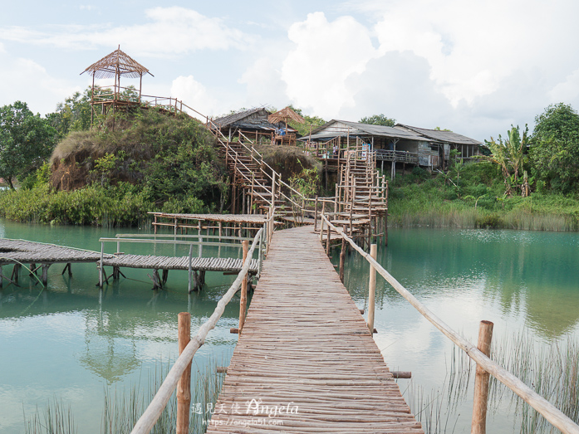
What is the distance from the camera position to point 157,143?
92.9ft

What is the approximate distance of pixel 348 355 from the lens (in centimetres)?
572

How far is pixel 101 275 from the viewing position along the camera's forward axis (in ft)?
46.7

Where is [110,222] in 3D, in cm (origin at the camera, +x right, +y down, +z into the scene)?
(-982, 32, 2619)

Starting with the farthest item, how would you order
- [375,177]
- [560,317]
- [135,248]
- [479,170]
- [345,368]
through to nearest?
[479,170] > [375,177] > [135,248] > [560,317] > [345,368]

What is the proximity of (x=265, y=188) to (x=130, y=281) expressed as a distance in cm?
1053

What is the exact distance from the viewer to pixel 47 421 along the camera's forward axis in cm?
671

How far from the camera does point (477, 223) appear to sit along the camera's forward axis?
1341 inches

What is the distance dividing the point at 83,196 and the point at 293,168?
12.2m

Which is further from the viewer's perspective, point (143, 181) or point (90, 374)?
point (143, 181)

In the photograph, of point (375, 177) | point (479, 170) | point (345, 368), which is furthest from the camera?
point (479, 170)

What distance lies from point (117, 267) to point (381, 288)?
27.5 feet

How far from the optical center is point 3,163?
114 ft

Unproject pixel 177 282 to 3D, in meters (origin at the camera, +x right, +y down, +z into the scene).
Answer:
(-3.55, 2.07, 15.34)

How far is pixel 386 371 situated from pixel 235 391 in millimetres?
1663

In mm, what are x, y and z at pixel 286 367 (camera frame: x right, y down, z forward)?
(-44, 1584, 5259)

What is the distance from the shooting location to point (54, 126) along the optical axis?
40.2 meters

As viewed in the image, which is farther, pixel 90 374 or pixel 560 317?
pixel 560 317

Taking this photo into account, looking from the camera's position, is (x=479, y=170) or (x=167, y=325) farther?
(x=479, y=170)

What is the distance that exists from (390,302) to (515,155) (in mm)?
30793

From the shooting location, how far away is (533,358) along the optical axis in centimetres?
972

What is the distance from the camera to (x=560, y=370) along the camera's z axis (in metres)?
8.66

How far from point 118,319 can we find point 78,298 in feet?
7.99
